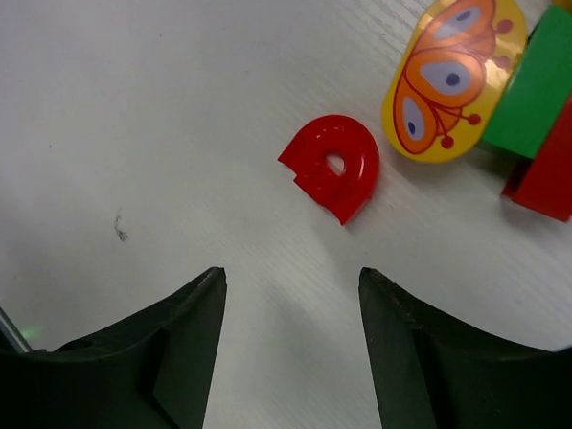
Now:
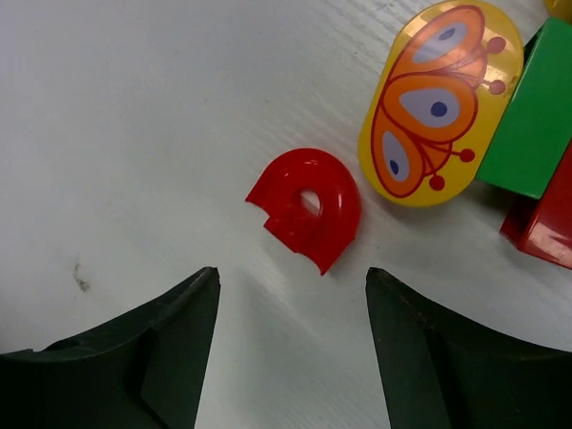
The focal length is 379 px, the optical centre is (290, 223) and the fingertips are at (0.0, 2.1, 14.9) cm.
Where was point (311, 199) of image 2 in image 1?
[334, 161]
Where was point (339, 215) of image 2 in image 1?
[360, 174]
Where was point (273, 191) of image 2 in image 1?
[303, 151]
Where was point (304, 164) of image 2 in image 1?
[332, 129]
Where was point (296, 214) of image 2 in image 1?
[323, 172]
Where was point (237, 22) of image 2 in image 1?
[280, 5]
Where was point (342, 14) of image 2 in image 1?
[374, 0]
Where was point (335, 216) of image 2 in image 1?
[357, 175]
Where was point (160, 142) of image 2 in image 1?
[204, 108]
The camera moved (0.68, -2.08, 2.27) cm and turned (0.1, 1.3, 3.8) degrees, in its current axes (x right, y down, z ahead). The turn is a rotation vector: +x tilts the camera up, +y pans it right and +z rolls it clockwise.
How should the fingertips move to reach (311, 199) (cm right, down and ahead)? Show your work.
Same point in image 1: (334, 161)
Lens distortion: small
Without the rotation = (334, 161) rotated by (-0.1, -1.3, -3.8) degrees = (321, 159)
Parallax in y = 159 - 199 = -40 px
Pixels from centre = 159 - 223 = -64 px
Depth = (focal length · move down - pixels from centre · move ahead) / parallax = (379 · (-2.08) - (-64) · 2.27) / (-40) = (-788.32 - (-145.28)) / (-40) = -643.04 / (-40) = 16.1 cm
Right of the camera = (x - centre x) · depth / focal length = (311 - 290) · 16.1 / 379 = 0.9 cm
Down from the camera = (y - centre y) · depth / focal length = (199 - 223) · 16.1 / 379 = -1.0 cm
From the fingertips = (right, down, depth) - fingertips = (0.9, -1.0, 16.1) - (0.0, 2.1, 14.9) = (0.9, -3.1, 1.2) cm
Between the fingers? no
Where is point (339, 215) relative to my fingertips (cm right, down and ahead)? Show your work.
Same point in image 1: (360, 174)
Lens distortion: small
Without the rotation = (360, 174) rotated by (-0.1, -1.3, -3.8) degrees = (348, 171)
Parallax in y = 171 - 215 = -44 px
Pixels from centre = 171 - 223 = -52 px
Depth = (focal length · move down - pixels from centre · move ahead) / parallax = (379 · (-2.08) - (-52) · 2.27) / (-44) = (-788.32 - (-118.04)) / (-44) = -670.28 / (-44) = 15.2 cm
Right of the camera = (x - centre x) · depth / focal length = (339 - 290) · 15.2 / 379 = 2.0 cm
Down from the camera = (y - centre y) · depth / focal length = (215 - 223) · 15.2 / 379 = -0.3 cm
From the fingertips = (right, down, depth) - fingertips = (2.0, -0.3, 15.2) - (0.0, 2.1, 14.9) = (2.0, -2.4, 0.3) cm
Between the fingers? no
